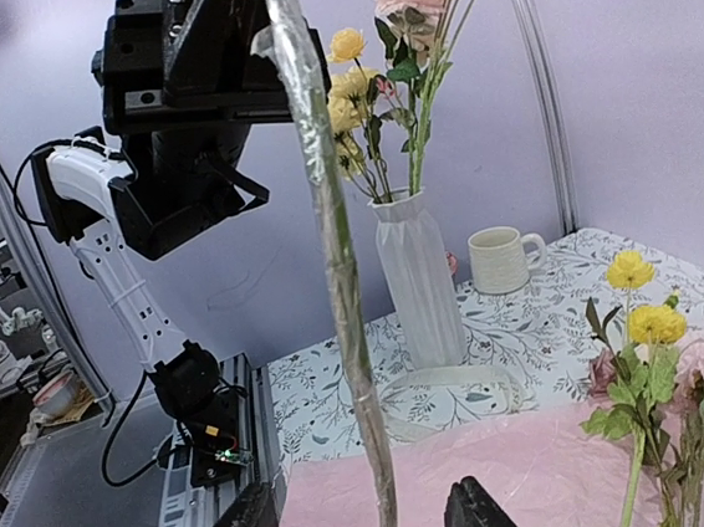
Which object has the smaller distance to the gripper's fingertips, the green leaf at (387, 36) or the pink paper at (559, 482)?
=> The pink paper.
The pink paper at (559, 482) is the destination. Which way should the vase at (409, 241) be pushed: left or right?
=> Right.
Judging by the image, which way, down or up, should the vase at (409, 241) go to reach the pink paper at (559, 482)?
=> Down.
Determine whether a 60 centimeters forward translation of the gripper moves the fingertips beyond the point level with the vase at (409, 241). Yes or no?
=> Yes.
